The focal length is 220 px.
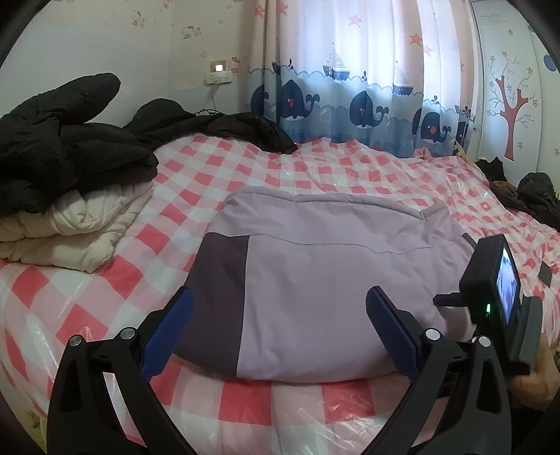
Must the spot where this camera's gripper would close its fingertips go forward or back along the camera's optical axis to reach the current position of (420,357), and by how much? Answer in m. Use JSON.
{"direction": "back", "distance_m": 0.073}

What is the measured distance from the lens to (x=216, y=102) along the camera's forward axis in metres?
1.052

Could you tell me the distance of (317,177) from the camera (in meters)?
0.789

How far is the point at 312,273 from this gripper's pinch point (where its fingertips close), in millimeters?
137

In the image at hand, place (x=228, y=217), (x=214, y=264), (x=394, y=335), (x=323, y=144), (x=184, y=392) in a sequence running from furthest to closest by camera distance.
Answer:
(x=323, y=144) → (x=228, y=217) → (x=214, y=264) → (x=184, y=392) → (x=394, y=335)

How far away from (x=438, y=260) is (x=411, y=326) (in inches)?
11.75

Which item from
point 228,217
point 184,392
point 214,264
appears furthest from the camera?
point 228,217

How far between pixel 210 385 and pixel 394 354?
0.201 meters

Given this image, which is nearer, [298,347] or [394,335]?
[394,335]

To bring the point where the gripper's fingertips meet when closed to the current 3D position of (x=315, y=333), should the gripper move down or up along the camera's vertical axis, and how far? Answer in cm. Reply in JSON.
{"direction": "down", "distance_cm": 7.3}

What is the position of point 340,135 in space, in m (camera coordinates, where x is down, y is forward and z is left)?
(-0.541, 1.130, -0.361)

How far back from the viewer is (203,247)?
313 mm

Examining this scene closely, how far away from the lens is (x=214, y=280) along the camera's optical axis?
26.0 cm

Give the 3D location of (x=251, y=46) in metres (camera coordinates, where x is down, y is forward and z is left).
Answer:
(-1.032, 0.896, 0.149)

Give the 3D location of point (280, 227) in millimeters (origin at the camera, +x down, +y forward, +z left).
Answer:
(-3, 332, -4)

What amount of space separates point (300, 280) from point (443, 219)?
0.396 meters

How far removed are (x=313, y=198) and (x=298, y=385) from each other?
325mm

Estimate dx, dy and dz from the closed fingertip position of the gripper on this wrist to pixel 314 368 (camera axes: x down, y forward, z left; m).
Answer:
(0.105, 0.053, -0.037)

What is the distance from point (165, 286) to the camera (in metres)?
0.302

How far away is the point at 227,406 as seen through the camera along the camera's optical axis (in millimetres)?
165

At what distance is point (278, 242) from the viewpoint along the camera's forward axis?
0.301 meters

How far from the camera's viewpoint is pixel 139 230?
342 mm

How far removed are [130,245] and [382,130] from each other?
4.456ft

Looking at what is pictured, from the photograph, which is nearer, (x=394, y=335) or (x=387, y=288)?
(x=394, y=335)

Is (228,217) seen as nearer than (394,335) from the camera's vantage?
No

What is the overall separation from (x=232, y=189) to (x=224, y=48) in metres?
0.961

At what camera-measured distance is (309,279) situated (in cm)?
25.3
